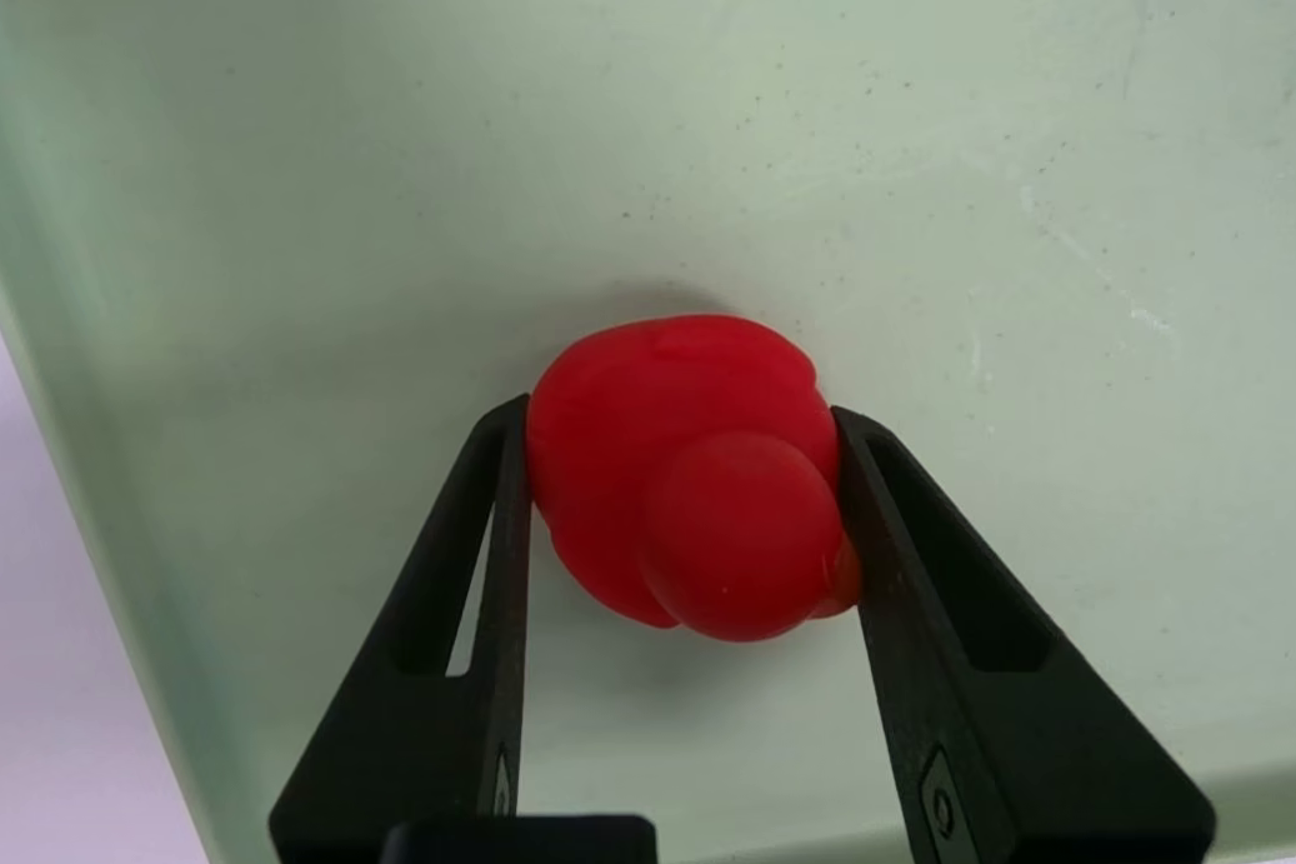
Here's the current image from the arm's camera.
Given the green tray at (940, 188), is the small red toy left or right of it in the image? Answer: Left
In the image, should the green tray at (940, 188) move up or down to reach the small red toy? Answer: Down
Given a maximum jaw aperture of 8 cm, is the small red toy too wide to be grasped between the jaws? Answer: No
